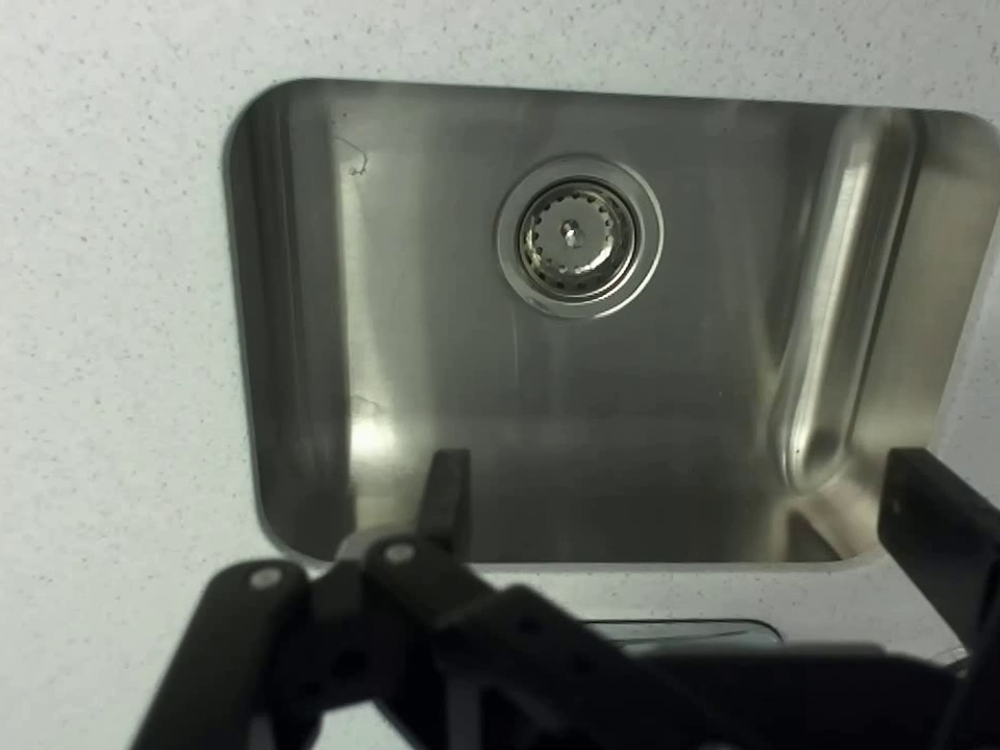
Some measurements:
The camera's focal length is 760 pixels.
the drain strainer at (x=580, y=222) how wide
Give it in millimetres. Leave out the unit.
Answer:
116
Depth estimate for the drain strainer at (x=580, y=222), please. Give it in millimetres. Leave out the unit.
Answer:
541
